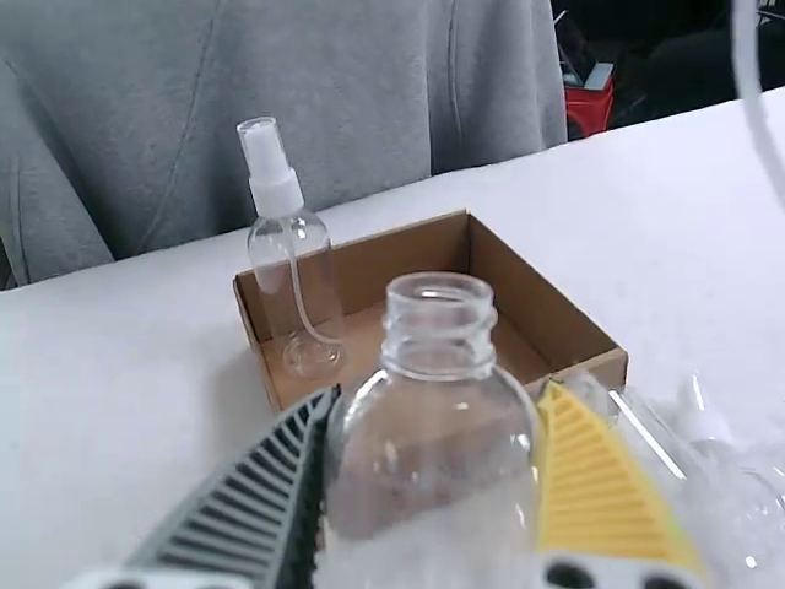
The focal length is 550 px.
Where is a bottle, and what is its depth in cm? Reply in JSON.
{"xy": [290, 248], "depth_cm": 30.8}
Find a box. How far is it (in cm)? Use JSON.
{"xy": [543, 338], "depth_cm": 35.2}
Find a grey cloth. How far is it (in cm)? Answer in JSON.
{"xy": [126, 95], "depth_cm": 42.8}
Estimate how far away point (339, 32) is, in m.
0.447
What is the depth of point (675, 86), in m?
1.345
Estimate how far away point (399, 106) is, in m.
0.500
